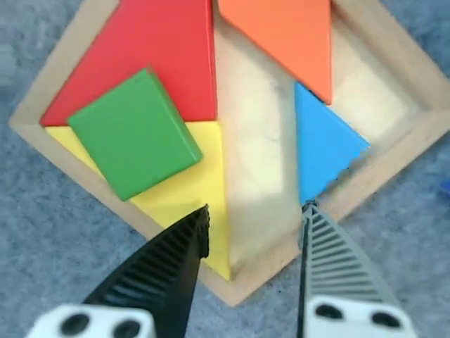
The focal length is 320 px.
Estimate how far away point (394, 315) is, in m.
0.071
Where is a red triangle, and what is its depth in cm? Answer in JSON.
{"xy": [148, 49], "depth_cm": 10.7}
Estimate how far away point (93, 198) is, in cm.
13.8
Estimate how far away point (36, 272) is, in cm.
15.2
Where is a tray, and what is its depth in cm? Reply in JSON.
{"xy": [394, 165], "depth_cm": 11.3}
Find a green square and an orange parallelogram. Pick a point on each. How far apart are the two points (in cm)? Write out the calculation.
Green square: pixel (134, 134), depth ~ 10.9 cm
Orange parallelogram: pixel (288, 36), depth ~ 10.2 cm
Offset in the image plane ~ 6.0 cm
Depth offset = 10.9 - 10.2 = 0.7 cm
Total distance = sqrt(offset in the image plane**2 + depth offset**2) = sqrt(6.0**2 + 0.7**2) = 6.0 cm
